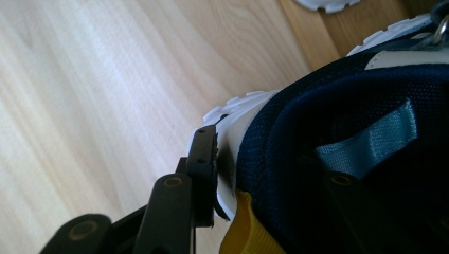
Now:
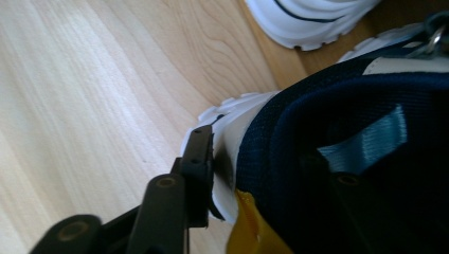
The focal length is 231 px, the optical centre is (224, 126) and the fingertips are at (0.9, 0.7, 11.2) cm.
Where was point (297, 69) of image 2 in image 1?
[320, 33]
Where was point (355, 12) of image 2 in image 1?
out of view
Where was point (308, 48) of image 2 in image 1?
[332, 9]
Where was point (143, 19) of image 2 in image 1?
out of view
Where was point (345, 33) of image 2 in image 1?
out of view
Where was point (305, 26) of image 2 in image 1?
out of view
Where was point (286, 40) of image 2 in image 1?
[309, 1]
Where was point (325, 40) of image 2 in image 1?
[348, 1]
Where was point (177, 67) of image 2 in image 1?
[203, 34]
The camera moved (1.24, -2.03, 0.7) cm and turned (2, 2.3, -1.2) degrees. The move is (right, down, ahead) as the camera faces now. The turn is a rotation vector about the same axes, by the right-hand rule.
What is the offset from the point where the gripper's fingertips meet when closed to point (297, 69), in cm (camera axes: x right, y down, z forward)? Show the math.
Match in image 1: (320, 33)
Lens distortion: small
Without the rotation = (320, 33) rotated by (-2, -2.3, 1.2) degrees = (310, 45)
Parallax in y = 45 - 69 = -24 px
Pixels from centre = 45 - 126 = -81 px
Depth = (focal length * move down - pixels from centre * move ahead) / parallax = (231 * (-2.03) - (-81) * 0.7) / (-24) = (-468.93 - (-56.7)) / (-24) = -412.23 / (-24) = 17.2 cm
Right of the camera = (x - centre x) * depth / focal length = (297 - 224) * 17.2 / 231 = 5.4 cm
Down from the camera = (y - centre y) * depth / focal length = (69 - 126) * 17.2 / 231 = -4.2 cm
Offset = (right, down, depth) - fingertips = (5.4, -4.2, 17.2) - (0.9, 0.7, 11.2) = (4.5, -4.9, 6.0) cm
Between the fingers? no
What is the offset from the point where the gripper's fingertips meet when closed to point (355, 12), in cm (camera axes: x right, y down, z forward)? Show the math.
Match in image 1: out of view, so can't triangulate
Depth ~ 13.1 cm
Right of the camera ~ 7.5 cm
Down from the camera ~ -6.6 cm
Offset = (right, down, depth) - fingertips = (7.5, -6.6, 13.1) - (0.9, 0.7, 11.2) = (6.6, -7.3, 1.9) cm
Between the fingers? no
